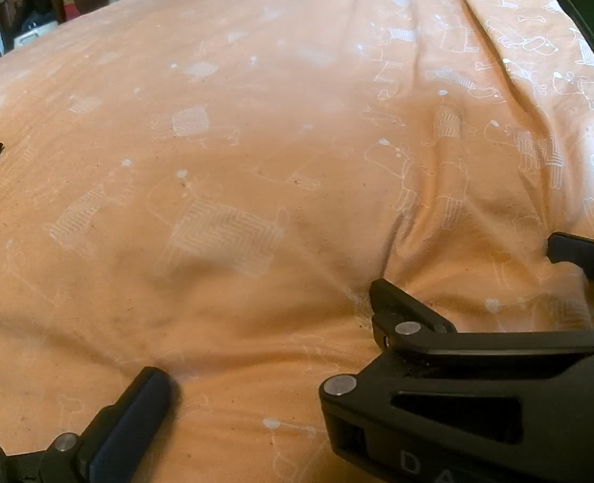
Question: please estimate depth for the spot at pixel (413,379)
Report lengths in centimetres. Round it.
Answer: 7

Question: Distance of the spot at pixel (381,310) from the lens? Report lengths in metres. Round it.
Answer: 0.10

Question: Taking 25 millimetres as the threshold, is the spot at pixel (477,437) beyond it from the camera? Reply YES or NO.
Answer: YES

